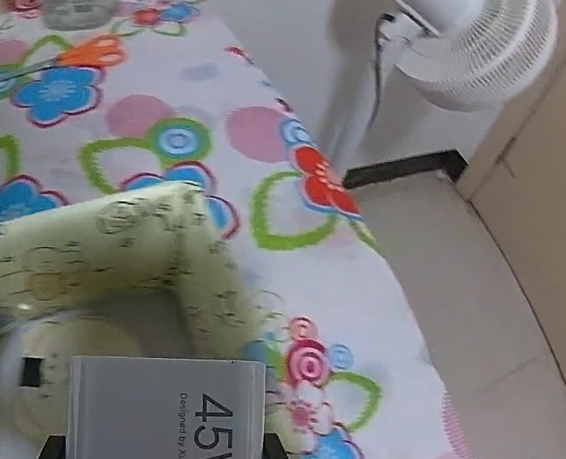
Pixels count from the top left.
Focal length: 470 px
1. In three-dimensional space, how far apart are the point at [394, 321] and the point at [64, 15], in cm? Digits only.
41.6
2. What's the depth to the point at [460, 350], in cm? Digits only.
113.3
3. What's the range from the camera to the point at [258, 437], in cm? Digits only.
9.4
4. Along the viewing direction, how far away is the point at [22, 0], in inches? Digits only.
18.3
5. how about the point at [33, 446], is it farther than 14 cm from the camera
yes
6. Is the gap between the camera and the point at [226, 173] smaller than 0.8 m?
yes
